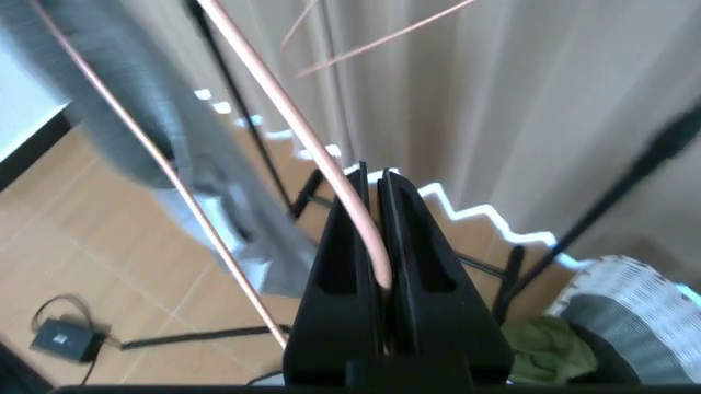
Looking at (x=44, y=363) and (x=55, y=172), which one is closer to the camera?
(x=44, y=363)

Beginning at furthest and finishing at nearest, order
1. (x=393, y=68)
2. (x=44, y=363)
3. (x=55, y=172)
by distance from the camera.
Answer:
(x=55, y=172) > (x=44, y=363) > (x=393, y=68)

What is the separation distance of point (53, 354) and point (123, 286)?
0.254 metres

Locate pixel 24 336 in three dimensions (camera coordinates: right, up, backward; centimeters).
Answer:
(-103.7, -45.8, -114.1)

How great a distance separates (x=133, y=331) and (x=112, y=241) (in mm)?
347

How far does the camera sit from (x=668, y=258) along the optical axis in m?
0.943

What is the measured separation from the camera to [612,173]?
791 mm

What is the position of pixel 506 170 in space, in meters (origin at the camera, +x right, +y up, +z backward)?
(0.422, 0.066, -0.937)

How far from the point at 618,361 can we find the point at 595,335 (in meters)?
0.064

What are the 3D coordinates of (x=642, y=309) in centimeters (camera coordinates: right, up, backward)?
(57.1, -22.1, -67.7)

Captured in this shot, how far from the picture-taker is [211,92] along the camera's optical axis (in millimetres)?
1243

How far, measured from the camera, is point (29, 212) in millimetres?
1360

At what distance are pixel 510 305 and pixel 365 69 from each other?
0.774 metres

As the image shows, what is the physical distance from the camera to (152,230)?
4.181 ft

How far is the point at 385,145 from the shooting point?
1.108 m

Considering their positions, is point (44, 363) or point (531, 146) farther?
point (44, 363)

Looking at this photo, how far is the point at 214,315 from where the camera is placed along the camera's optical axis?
1118 mm

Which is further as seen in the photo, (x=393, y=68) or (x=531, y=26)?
(x=393, y=68)

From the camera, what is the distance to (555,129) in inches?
29.78

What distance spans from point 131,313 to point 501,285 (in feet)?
3.811

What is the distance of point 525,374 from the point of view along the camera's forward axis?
0.558m

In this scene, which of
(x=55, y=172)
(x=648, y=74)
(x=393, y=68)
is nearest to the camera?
(x=648, y=74)

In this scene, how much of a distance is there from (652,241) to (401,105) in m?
0.747
